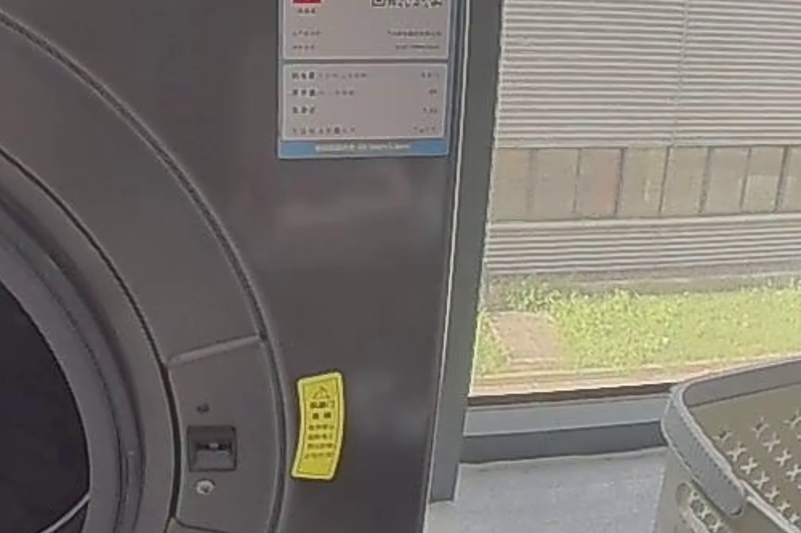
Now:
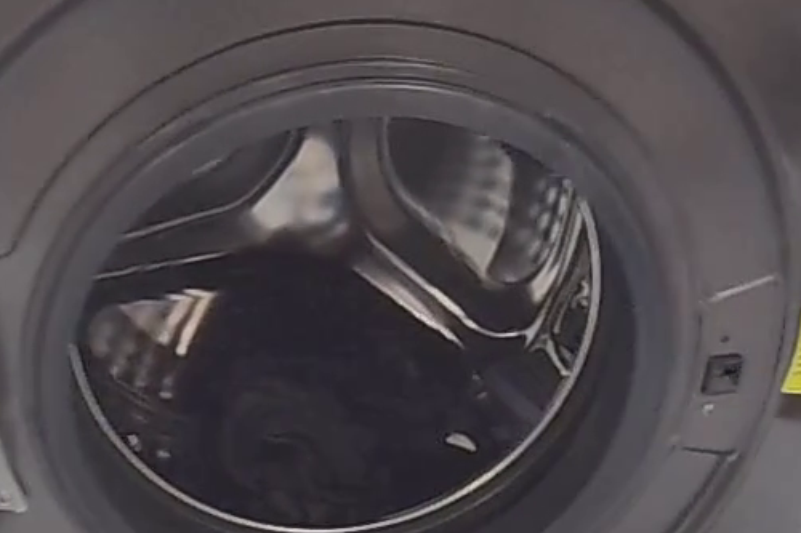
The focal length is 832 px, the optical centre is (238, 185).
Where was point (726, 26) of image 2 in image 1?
[96, 40]
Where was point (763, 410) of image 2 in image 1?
[278, 494]
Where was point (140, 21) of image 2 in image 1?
out of view
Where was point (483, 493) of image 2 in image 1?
out of view
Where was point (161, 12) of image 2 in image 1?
out of view
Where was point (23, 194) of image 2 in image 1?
out of view
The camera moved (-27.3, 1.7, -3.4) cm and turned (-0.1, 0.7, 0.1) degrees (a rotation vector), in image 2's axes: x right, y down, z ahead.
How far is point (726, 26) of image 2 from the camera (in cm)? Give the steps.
In image 1: (96, 40)
Lens distortion: too large to triangulate
Depth by eye ~ 33.5 cm
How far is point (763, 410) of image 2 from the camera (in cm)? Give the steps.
In image 1: (278, 494)
Lens distortion: too large to triangulate
Depth by eye ~ 40.3 cm
